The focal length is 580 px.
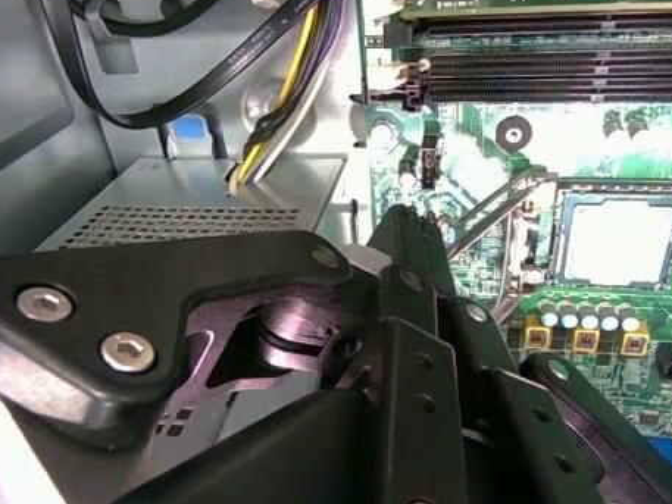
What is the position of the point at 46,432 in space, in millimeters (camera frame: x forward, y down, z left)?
(68, 21, 34)

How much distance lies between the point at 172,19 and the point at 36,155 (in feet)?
0.22

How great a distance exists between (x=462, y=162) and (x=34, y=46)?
5.90 inches

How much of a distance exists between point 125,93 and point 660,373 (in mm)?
241

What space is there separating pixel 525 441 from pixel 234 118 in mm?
172

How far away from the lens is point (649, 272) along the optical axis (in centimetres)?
20.2

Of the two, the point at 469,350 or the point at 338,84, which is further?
the point at 338,84

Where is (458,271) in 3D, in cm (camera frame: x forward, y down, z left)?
(22.6, 0.8, -4.8)

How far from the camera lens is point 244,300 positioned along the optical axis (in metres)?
0.10

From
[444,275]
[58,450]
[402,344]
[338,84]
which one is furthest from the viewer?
[338,84]

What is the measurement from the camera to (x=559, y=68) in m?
0.17

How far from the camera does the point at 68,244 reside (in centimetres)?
18.5

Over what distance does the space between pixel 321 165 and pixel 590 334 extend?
0.399 feet

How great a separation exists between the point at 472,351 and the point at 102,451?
6.8 centimetres

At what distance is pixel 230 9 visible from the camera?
20.1cm

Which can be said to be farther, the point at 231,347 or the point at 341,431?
the point at 231,347

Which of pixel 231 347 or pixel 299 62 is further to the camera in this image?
pixel 299 62

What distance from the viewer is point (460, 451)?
0.247 feet

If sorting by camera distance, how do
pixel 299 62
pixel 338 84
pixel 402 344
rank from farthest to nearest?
pixel 338 84, pixel 299 62, pixel 402 344

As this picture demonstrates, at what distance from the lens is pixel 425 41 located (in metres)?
0.18

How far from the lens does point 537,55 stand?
17.3 cm

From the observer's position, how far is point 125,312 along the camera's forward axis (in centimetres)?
7.8

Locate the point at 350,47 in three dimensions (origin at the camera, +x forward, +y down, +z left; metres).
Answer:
(0.198, -0.068, -0.005)
